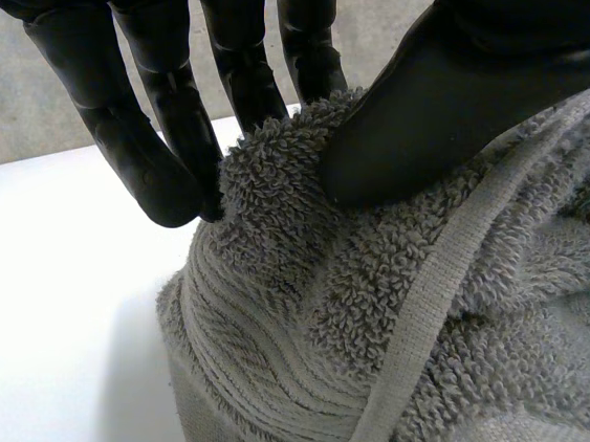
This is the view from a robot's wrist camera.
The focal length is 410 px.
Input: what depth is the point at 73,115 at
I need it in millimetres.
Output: 571
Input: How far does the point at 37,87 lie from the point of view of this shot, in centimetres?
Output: 54.5
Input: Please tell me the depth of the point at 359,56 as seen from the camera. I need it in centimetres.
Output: 63.6
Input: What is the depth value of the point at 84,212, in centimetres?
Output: 37.7
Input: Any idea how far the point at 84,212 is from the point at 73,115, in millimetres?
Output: 265
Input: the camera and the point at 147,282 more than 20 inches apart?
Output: nope
